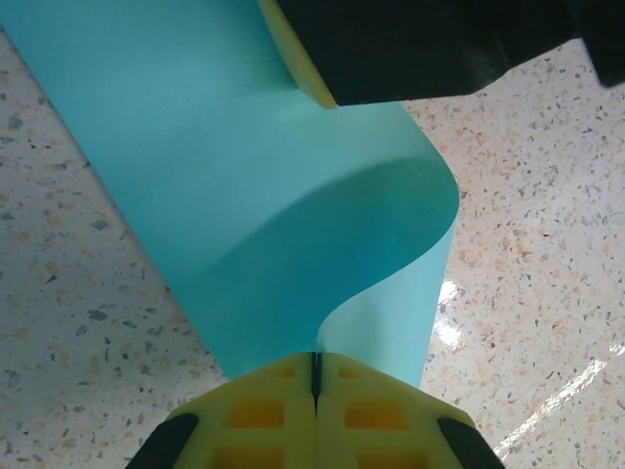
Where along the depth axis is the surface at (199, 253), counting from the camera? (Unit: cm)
From the viewpoint of this photo, the surface at (199, 253) is 11.6cm away.
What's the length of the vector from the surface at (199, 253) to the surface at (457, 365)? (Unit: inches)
The segment joining the surface at (199, 253) and the surface at (457, 365) has a length of 4.0in.
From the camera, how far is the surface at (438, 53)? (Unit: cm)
In this image, the depth of the surface at (438, 53) is roughly 6.9cm.
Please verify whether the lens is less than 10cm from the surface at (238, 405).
yes
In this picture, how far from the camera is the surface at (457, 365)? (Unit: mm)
The distance between the lens and the surface at (457, 365) is 143mm.
